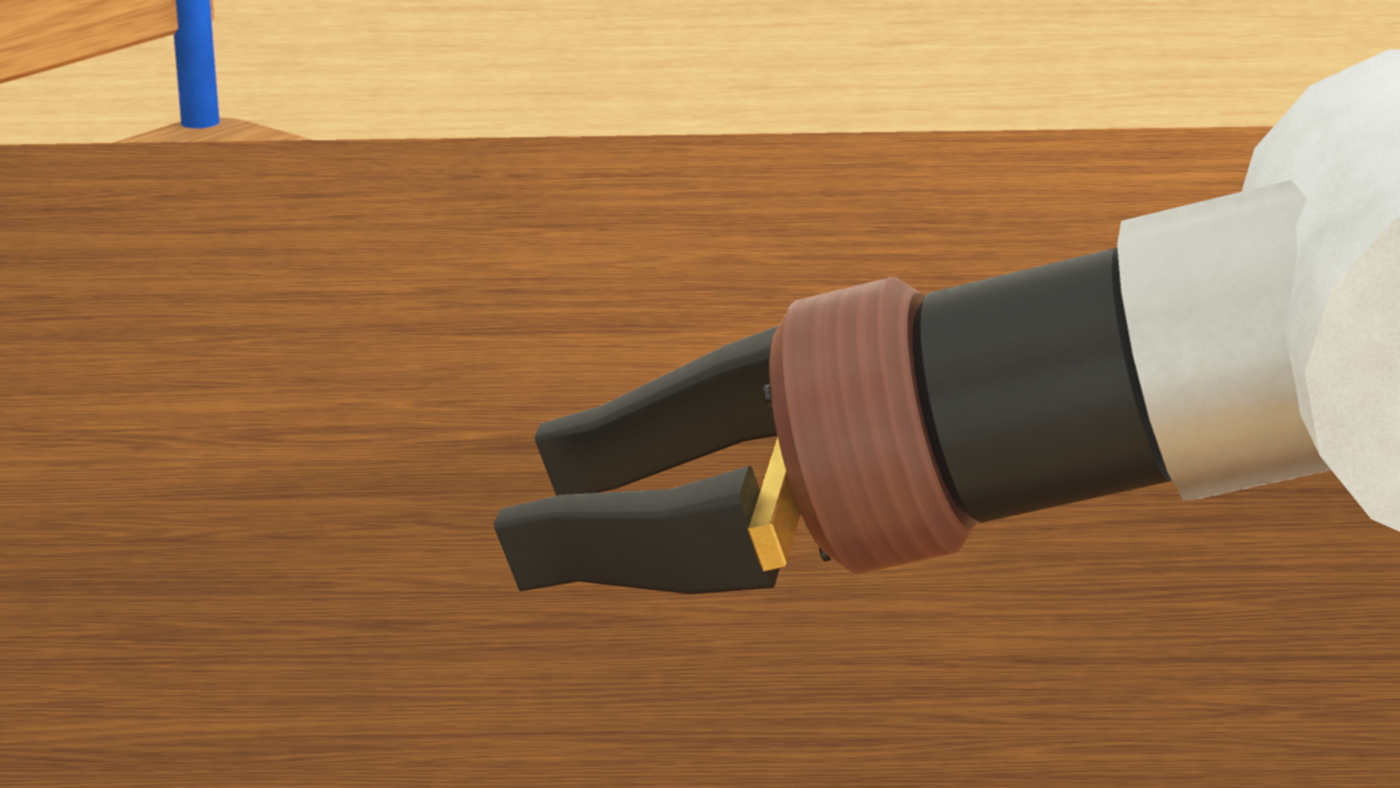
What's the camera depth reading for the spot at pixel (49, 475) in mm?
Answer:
1252 millimeters
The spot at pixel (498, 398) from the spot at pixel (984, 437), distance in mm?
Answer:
602 millimeters
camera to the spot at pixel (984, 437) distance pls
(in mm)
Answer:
732 millimeters
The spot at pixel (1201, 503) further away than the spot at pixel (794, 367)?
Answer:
yes
